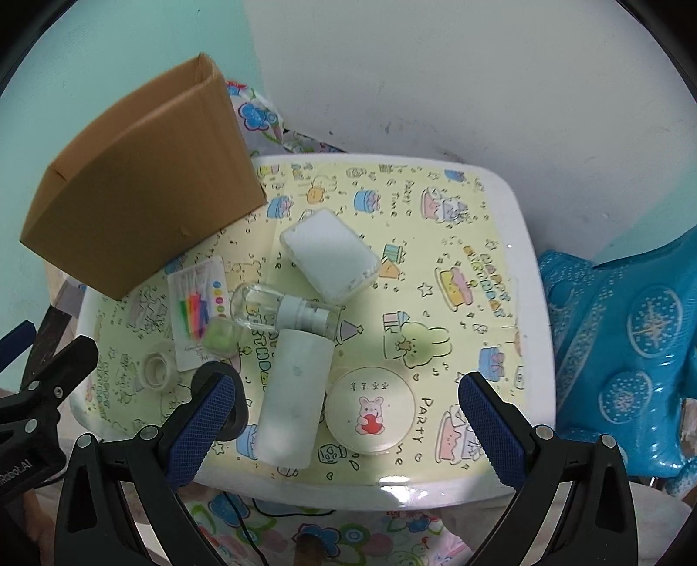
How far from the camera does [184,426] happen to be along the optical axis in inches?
2.56

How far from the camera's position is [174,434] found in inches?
2.35
